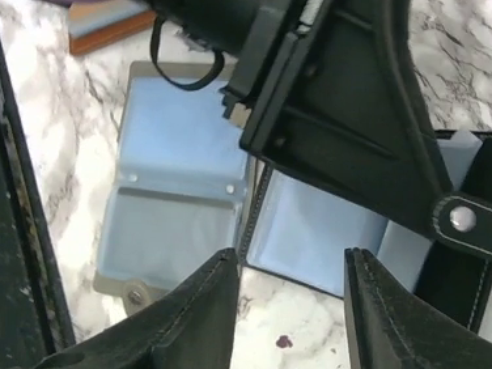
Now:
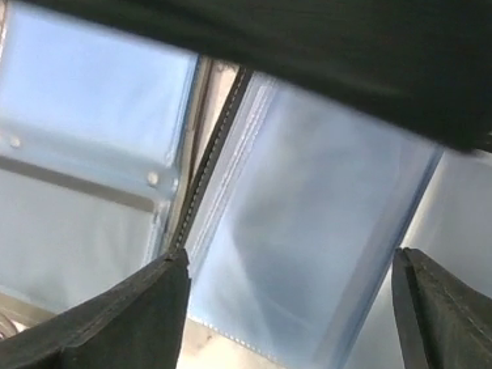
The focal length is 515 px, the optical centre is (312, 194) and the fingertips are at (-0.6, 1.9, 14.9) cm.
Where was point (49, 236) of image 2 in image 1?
[161, 235]
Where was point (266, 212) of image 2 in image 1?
[308, 197]
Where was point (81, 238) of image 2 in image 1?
[184, 233]
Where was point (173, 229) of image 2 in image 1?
[245, 221]
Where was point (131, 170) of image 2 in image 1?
[215, 185]
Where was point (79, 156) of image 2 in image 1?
[179, 180]
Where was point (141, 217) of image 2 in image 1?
[225, 213]
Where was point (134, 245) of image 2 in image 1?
[220, 232]
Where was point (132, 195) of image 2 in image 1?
[217, 200]
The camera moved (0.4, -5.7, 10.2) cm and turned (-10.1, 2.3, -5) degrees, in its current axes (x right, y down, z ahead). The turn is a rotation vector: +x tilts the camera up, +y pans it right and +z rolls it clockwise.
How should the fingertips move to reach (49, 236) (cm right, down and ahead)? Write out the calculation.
Match in image 1: (161, 235)
Lens distortion: small
Without the rotation = (161, 235) rotated by (10.1, -2.3, 5) degrees = (139, 130)
Shift in y = 130 - 236 = -106 px
Pixels from centre = 130 - 194 = -64 px
Depth = (focal length * move down - pixels from centre * move ahead) / shift = (515 * (-5.7) - (-64) * 10.2) / (-106) = (-2935.5 - (-652.8)) / (-106) = -2282.7 / (-106) = 21.5 cm
Right of the camera ≈ -11.1 cm
Down from the camera ≈ 1.8 cm
Offset = (right, down, depth) - fingertips = (-11.1, 1.8, 21.5) - (-0.6, 1.9, 14.9) = (-10.5, -0.1, 6.6) cm
Would the fingertips close on that exact spot? no
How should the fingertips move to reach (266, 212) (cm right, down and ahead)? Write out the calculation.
Match in image 1: (308, 197)
Lens distortion: small
Without the rotation = (308, 197) rotated by (10.1, -2.3, 5) degrees = (291, 104)
Shift in y = 104 - 212 = -108 px
Pixels from centre = 104 - 194 = -90 px
Depth = (focal length * move down - pixels from centre * move ahead) / shift = (515 * (-5.7) - (-90) * 10.2) / (-108) = (-2935.5 - (-918)) / (-108) = -2017.5 / (-108) = 18.7 cm
Right of the camera = (x - centre x) * depth / focal length = (266 - 312) * 18.7 / 515 = -1.7 cm
Down from the camera = (y - centre y) * depth / focal length = (212 - 194) * 18.7 / 515 = 0.7 cm
Offset = (right, down, depth) - fingertips = (-1.7, 0.7, 18.7) - (-0.6, 1.9, 14.9) = (-1.1, -1.2, 3.8) cm
Would the fingertips close on that exact spot? no
